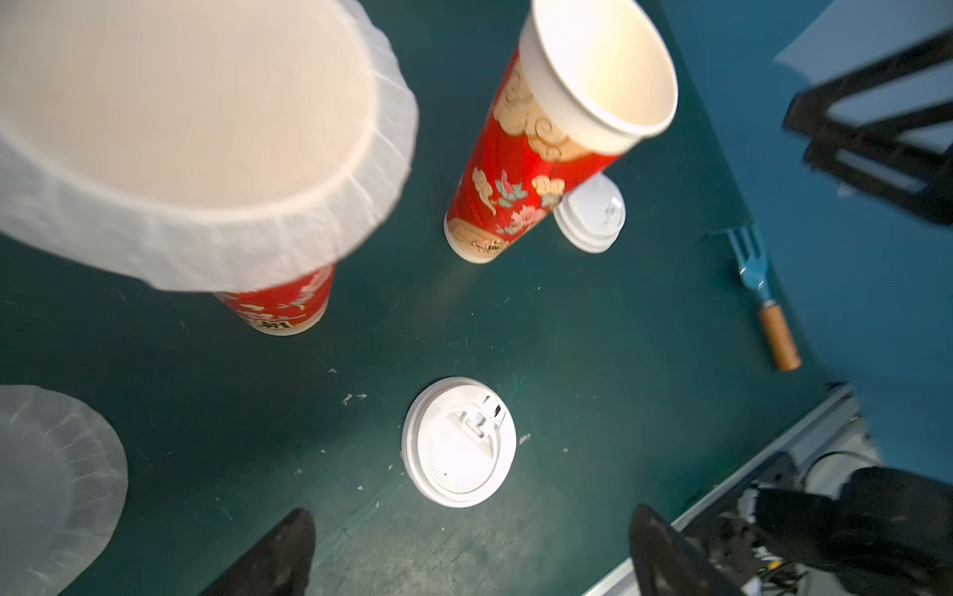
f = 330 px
Quick one: fingertip distance to the white plastic lid at (590, 212) in centimetres? Roughly is fine.
33
